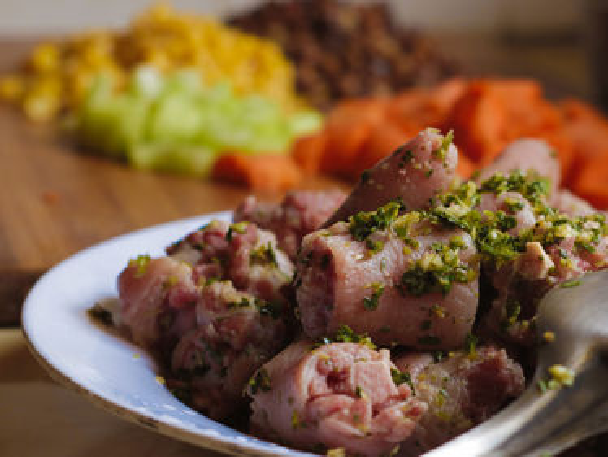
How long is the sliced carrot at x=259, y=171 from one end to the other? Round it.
around 4 centimetres
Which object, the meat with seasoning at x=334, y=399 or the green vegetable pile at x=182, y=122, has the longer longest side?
the green vegetable pile
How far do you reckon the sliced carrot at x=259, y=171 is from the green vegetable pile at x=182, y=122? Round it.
around 6 centimetres
